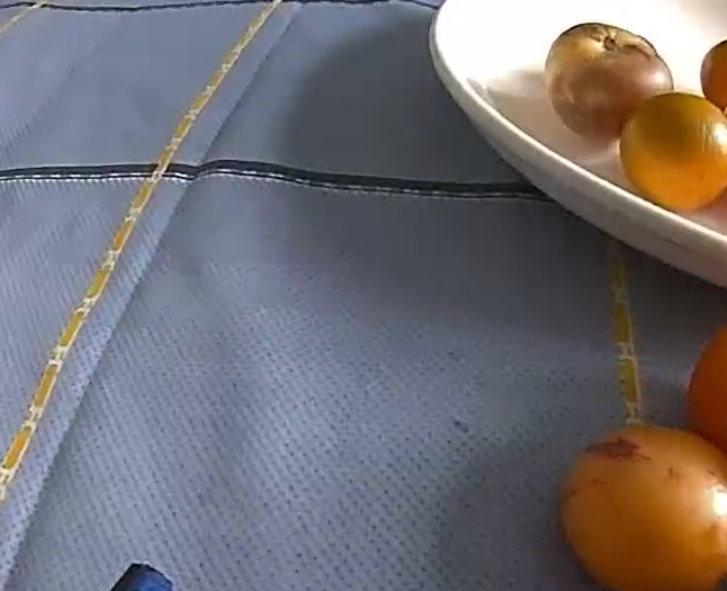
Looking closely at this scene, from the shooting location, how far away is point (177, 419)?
0.169m

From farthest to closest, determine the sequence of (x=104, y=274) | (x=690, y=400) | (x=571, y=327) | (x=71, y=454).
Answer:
(x=104, y=274) → (x=571, y=327) → (x=71, y=454) → (x=690, y=400)

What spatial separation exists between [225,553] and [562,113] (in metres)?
0.175

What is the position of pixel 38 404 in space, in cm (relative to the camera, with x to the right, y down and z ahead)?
(-9.0, 2.7, 17.4)

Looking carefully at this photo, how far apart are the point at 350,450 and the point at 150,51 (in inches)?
9.82

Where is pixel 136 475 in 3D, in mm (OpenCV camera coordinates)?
(-56, 42, 158)

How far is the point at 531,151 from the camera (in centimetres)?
18.1

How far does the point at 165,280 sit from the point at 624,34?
0.173m

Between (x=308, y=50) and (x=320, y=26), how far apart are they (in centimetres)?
3.0

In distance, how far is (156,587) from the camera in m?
0.104

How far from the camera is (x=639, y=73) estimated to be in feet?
0.680

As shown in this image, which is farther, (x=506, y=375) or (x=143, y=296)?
(x=143, y=296)

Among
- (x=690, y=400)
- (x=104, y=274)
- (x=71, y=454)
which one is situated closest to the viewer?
(x=690, y=400)

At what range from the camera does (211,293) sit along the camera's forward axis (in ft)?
0.655

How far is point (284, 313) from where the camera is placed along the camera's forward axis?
19.2 cm

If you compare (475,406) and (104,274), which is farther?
(104,274)

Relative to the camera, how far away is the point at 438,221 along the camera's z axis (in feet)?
0.716

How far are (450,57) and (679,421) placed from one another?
13.9cm

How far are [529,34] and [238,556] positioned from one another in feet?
0.794

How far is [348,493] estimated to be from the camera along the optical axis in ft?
0.500

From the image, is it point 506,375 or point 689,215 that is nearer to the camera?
point 506,375

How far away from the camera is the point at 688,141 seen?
0.603 ft

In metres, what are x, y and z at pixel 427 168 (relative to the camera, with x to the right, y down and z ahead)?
(0.021, -0.044, 0.238)
